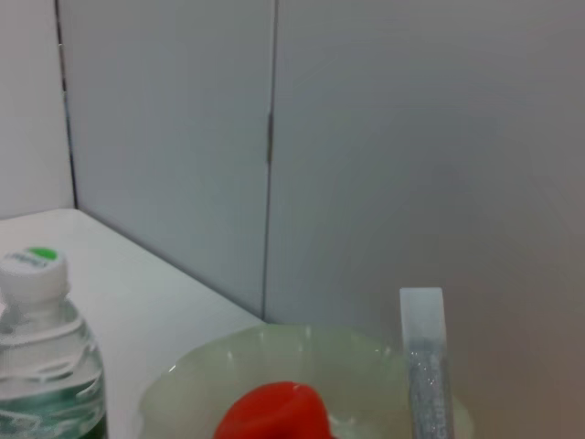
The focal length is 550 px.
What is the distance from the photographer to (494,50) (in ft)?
1.130

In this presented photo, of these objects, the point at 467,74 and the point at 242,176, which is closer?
the point at 467,74

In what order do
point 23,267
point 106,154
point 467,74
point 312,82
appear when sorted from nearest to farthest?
point 23,267
point 467,74
point 312,82
point 106,154

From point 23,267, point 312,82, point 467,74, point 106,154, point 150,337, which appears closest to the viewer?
point 23,267

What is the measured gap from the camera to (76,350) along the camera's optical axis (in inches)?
11.41

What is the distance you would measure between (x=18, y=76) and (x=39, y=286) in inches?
21.53

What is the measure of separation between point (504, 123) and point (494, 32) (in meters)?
0.056

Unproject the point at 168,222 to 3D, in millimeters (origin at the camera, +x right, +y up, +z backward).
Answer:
(-155, -2, -658)

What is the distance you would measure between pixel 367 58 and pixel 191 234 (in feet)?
1.022

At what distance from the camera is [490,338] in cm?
39.2

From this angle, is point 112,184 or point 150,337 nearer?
point 150,337

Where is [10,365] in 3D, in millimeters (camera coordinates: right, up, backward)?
(-144, -72, -279)

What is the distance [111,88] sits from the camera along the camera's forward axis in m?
0.676

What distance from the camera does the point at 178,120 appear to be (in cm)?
59.4

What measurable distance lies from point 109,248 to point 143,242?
0.042 meters

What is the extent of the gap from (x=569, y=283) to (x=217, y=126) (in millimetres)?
349

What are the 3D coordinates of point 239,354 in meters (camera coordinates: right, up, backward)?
(-0.046, -0.105, -0.434)

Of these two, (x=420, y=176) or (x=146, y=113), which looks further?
(x=146, y=113)

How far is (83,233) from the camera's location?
73.7 cm

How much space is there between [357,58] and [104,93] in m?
0.397

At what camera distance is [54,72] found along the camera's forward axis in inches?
29.23

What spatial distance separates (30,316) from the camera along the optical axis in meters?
0.276

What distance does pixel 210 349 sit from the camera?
1.385 ft
